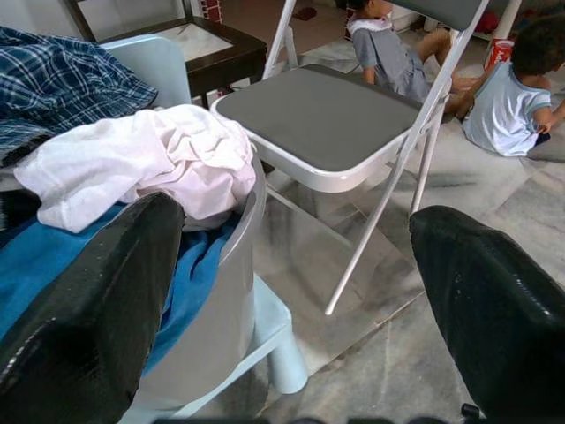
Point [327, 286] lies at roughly 93.8 centimeters from the camera.
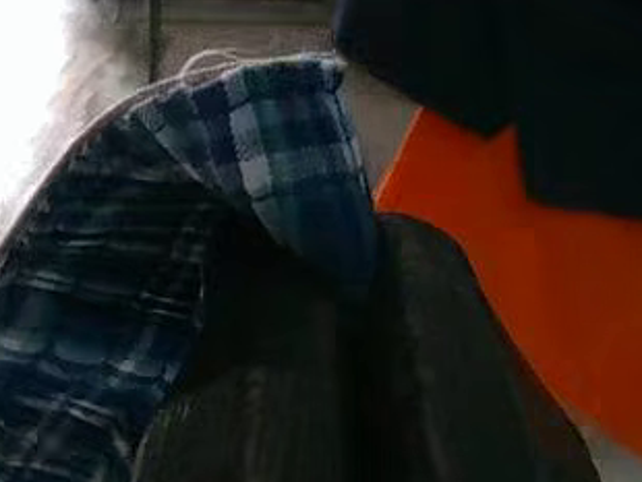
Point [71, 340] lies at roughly 11.3 centimeters from the camera.
